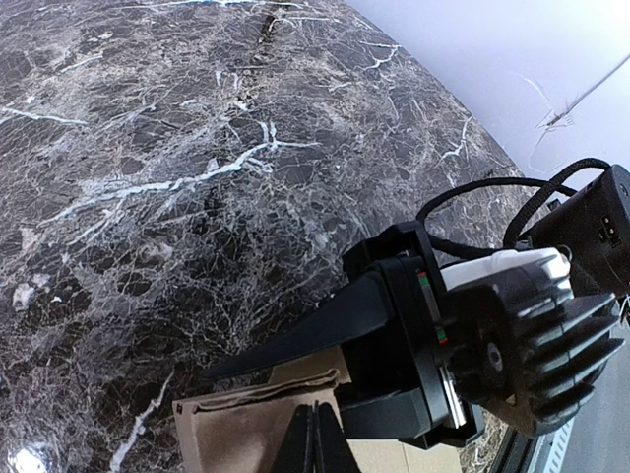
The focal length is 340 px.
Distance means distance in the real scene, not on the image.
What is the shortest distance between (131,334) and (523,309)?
7.07 inches

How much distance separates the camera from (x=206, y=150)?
23.9 centimetres

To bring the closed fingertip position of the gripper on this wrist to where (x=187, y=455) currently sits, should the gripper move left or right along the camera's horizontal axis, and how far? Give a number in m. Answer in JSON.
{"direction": "left", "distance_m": 0.039}

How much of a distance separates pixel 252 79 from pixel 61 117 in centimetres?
17.8

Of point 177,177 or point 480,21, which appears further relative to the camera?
point 480,21

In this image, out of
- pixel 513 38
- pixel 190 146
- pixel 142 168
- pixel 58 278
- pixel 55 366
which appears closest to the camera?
pixel 55 366

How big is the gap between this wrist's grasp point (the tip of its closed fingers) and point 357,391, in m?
0.04

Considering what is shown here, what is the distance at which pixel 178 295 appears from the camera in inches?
7.27

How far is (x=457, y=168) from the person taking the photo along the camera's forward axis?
0.38 meters

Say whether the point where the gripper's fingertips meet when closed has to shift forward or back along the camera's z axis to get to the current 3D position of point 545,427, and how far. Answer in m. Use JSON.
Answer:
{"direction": "back", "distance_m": 0.046}

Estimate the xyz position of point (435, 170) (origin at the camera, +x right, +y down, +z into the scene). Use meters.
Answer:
(0.145, -0.075, 0.356)

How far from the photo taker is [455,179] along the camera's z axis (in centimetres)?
36.7

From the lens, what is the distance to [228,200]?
228mm

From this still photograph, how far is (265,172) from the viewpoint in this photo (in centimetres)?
25.2

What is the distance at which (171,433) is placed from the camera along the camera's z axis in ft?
0.49

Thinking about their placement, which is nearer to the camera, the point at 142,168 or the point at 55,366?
the point at 55,366

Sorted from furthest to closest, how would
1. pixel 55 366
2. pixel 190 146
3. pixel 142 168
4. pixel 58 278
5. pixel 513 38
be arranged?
pixel 513 38, pixel 190 146, pixel 142 168, pixel 58 278, pixel 55 366

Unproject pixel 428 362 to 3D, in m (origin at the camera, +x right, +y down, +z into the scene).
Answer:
(0.046, 0.047, 0.116)

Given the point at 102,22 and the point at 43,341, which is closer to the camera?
the point at 43,341

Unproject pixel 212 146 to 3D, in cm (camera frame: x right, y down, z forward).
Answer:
(-7.1, -6.9, 24.2)

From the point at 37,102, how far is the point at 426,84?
50.4 cm

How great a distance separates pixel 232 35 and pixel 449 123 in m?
0.31

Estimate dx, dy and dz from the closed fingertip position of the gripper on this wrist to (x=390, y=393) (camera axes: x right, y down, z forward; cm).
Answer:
(2.8, 0.3, 2.1)

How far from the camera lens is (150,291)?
178 millimetres

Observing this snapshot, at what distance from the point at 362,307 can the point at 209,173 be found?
0.16 meters

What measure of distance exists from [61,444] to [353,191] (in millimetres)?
275

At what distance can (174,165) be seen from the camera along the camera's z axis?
22.2 centimetres
